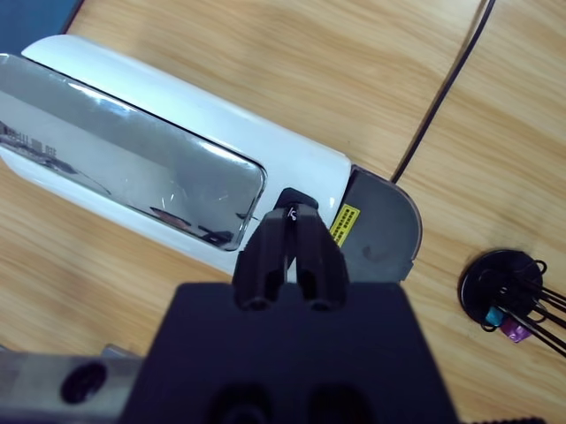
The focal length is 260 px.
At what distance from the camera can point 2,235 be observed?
38.2 centimetres

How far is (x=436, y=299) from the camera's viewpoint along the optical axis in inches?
14.36

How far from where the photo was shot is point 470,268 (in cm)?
34.8

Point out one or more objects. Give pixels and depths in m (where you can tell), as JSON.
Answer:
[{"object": "black capsule stand", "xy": [506, 292], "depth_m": 0.336}, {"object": "white coffee machine", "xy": [204, 116], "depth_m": 0.138}, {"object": "grey water tank", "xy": [385, 230]}]

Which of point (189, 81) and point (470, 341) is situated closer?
point (189, 81)

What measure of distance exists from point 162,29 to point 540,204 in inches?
20.97

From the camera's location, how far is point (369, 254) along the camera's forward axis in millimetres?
188

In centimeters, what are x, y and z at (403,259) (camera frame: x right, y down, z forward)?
(8.1, 2.5, 18.7)

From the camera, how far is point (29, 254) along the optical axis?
38.5cm

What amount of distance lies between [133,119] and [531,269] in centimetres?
46.3

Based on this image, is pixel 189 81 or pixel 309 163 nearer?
pixel 309 163

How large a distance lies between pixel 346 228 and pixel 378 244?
25 mm

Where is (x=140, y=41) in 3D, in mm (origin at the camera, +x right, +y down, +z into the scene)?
(-190, -231, 328)

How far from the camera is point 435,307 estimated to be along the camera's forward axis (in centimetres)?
36.7

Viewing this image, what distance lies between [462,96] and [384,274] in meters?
0.272

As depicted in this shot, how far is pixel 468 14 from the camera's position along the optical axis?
30.2cm

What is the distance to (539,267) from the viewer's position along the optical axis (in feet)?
1.121

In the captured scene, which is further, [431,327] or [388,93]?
[431,327]
